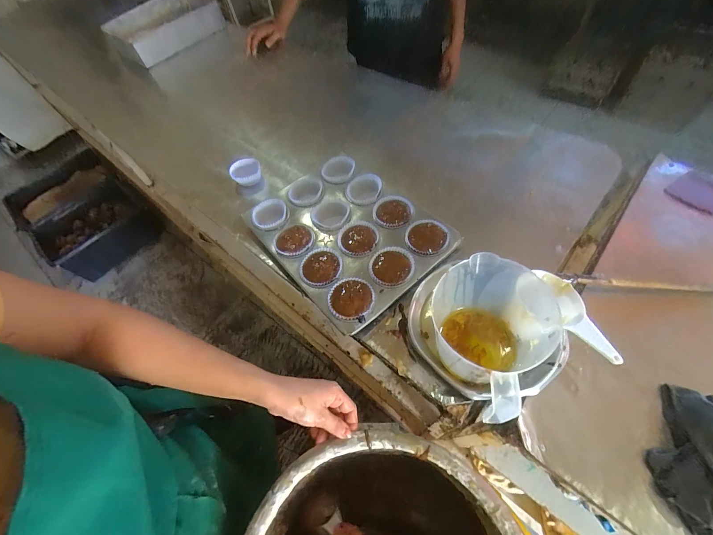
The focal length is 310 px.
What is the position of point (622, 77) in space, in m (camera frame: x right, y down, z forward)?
(1.640, -1.171, 1.924)

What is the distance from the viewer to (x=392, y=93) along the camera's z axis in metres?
0.903

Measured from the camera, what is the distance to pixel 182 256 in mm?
1765

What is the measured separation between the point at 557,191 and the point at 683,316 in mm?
266

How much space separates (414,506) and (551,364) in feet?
1.447

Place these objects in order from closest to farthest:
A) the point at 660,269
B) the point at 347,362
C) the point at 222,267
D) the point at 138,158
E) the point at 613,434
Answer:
1. the point at 613,434
2. the point at 660,269
3. the point at 347,362
4. the point at 138,158
5. the point at 222,267

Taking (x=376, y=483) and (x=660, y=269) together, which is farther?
(x=376, y=483)

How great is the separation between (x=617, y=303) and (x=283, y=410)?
49.3 centimetres

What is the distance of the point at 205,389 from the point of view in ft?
1.247

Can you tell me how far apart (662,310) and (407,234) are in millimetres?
386

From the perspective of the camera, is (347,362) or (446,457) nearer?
(446,457)

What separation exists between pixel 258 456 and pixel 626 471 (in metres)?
0.522

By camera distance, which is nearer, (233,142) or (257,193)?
(257,193)

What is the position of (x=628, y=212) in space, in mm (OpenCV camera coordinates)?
(454, -91, 519)

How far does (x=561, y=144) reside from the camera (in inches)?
25.01

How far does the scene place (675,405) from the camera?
0.367 meters

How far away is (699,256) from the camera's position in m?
0.480

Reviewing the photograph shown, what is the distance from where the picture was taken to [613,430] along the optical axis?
0.380 meters

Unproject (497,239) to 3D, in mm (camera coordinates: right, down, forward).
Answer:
(259, -52, 570)

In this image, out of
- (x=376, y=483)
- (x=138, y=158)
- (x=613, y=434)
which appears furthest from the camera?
(x=138, y=158)

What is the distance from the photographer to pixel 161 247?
180.5 centimetres

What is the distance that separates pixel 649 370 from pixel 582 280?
5.31 inches

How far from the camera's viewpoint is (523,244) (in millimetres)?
556
